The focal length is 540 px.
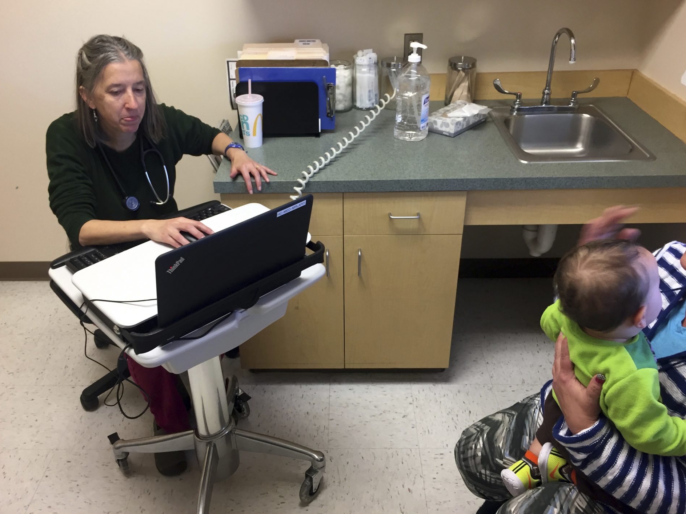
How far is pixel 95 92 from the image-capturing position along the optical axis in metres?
1.42

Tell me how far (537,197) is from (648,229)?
0.85m

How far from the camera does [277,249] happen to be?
1.09m

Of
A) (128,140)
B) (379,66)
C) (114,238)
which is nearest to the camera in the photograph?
(114,238)

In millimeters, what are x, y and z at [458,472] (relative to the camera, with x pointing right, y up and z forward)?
(365, -680, 1707)

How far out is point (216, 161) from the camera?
1974mm

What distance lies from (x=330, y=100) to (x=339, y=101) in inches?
8.3

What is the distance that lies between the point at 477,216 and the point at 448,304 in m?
0.33

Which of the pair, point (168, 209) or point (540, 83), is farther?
point (540, 83)

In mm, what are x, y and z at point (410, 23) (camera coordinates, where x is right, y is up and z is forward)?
(246, 850, 1967)

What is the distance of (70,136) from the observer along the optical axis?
1.46 meters

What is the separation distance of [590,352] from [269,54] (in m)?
1.35

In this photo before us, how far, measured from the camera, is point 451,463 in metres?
1.73

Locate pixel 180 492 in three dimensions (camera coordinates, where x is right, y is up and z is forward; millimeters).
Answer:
(-503, -728, 1669)

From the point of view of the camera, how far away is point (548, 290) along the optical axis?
2496 millimetres

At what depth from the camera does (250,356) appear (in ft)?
6.39

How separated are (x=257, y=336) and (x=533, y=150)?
125 centimetres

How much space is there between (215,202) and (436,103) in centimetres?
104

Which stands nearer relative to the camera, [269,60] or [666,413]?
[666,413]

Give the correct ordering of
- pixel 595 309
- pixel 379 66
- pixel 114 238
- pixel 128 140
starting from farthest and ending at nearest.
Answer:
pixel 379 66 → pixel 128 140 → pixel 114 238 → pixel 595 309

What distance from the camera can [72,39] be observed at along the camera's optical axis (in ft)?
6.59

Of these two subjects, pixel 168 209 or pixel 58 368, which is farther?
pixel 58 368

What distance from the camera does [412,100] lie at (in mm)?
1789
